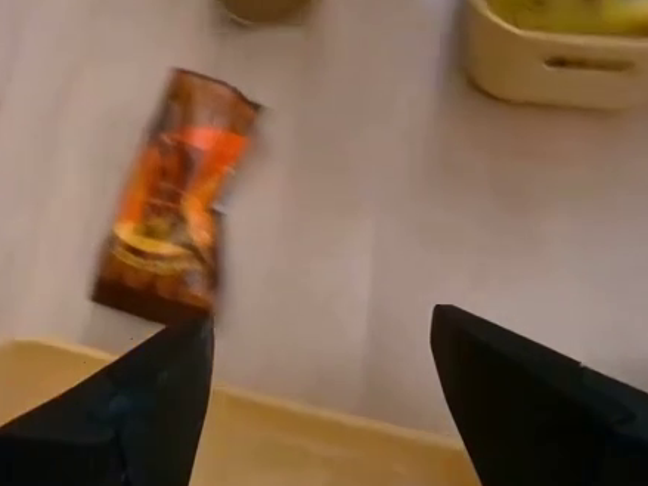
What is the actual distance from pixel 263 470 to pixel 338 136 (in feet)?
0.552

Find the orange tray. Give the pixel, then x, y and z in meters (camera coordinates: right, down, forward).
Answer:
(290,430), at (-0.016, 0.085, 0.214)

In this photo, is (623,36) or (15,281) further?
(15,281)

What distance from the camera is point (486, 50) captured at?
22.4cm

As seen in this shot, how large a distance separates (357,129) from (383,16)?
0.072m

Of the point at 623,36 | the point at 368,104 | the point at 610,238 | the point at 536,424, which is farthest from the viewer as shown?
the point at 368,104

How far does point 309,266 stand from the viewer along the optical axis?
23.7 cm

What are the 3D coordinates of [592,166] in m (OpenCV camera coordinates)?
(0.128, -0.037, 0.243)

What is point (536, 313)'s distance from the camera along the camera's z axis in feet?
0.736

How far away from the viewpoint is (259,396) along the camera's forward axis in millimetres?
216

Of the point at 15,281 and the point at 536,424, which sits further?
the point at 15,281

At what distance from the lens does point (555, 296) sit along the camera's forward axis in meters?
0.226

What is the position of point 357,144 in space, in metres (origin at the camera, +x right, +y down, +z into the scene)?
(0.017, -0.052, 0.255)

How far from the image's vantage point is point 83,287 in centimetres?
24.1

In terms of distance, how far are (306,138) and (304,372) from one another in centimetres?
12.2

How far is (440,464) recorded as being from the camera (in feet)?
0.679

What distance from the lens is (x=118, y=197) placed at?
0.836ft

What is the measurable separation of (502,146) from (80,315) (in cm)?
23.1

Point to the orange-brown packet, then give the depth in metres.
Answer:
(173, 194), 0.227 metres
